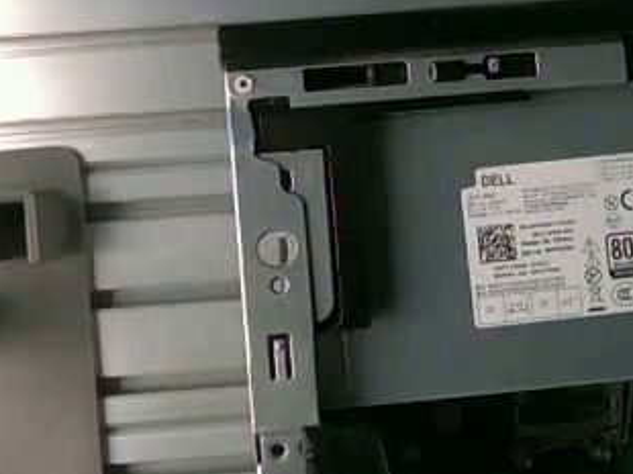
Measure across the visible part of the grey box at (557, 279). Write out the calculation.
True span ≈ 7.8 cm
Opposite edges: (539, 96), (568, 385)
Span in pixels = √((568 - 539)² + (385 - 96)²) = 290 px
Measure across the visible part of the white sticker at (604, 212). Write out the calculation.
True span ≈ 4.1 cm
Opposite edges: (599, 158), (615, 310)
Span in pixels = √((615 - 599)² + (310 - 158)²) = 153 px
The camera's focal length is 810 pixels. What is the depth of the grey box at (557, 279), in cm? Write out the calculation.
Depth = focal length × true span / span in pixels = 810 × 7.8 / 290 = 21.8 cm
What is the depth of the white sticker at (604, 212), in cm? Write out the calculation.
Depth = focal length × true span / span in pixels = 810 × 4.1 / 153 = 21.7 cm
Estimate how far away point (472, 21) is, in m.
0.209
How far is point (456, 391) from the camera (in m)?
0.215
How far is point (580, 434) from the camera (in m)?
0.348
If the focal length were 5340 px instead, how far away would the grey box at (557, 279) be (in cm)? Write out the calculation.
Depth = focal length × true span / span in pixels = 5340 × 7.8 / 290 = 143.6 cm
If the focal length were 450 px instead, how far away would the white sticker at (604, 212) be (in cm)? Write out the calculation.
Depth = focal length × true span / span in pixels = 450 × 4.1 / 153 = 12.1 cm
